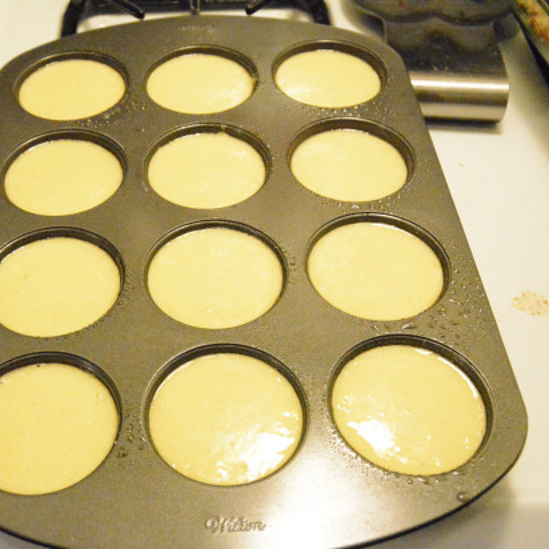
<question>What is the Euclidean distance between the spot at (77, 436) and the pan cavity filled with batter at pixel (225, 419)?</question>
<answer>66 mm</answer>
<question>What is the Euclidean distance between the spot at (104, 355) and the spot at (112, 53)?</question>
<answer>212 mm</answer>
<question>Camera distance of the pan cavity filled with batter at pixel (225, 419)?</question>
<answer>469 mm</answer>
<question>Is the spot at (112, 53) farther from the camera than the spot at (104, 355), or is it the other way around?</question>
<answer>the spot at (112, 53)</answer>
